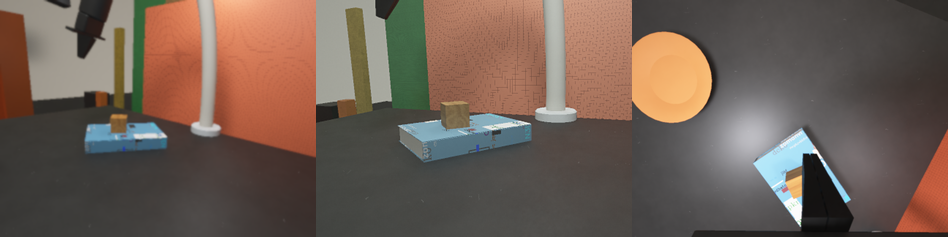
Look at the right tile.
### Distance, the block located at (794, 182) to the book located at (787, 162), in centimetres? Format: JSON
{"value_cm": 4.5}

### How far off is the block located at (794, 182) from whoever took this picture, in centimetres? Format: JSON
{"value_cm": 26.7}

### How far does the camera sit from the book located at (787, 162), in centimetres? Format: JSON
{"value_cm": 30.3}

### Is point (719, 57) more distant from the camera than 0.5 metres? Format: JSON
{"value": false}

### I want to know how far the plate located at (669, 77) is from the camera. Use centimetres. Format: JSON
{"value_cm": 31.1}

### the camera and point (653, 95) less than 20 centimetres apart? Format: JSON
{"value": false}

